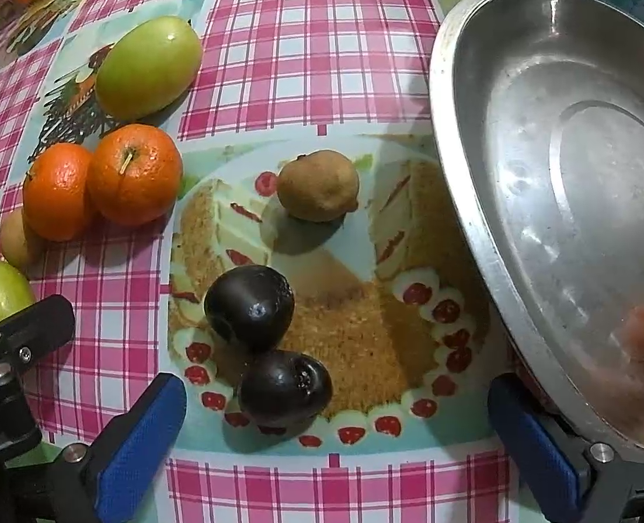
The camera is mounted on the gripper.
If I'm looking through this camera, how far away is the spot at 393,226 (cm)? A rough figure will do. Close to 12 cm.
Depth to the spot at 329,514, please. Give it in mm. Maybe 99 mm.
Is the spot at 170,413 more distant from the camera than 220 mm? No
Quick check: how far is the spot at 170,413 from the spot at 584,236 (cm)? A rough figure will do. Just about 16 cm.
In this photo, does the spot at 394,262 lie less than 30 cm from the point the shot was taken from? Yes
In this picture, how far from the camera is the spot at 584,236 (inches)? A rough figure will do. Roughly 5 in.
